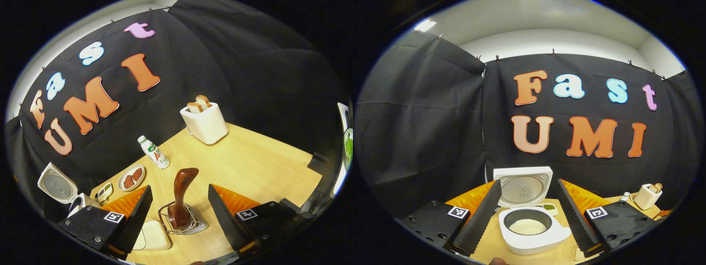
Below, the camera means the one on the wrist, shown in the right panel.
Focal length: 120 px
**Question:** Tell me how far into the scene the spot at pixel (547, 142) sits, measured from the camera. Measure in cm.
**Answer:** 86.1 cm

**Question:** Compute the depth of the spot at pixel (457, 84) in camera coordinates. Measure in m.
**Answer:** 0.690 m

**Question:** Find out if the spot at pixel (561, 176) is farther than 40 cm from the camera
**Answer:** yes

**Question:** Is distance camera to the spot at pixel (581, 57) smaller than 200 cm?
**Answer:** yes

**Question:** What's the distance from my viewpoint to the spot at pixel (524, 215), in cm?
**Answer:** 45.3 cm

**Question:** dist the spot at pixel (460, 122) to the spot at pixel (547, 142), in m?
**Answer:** 0.669 m

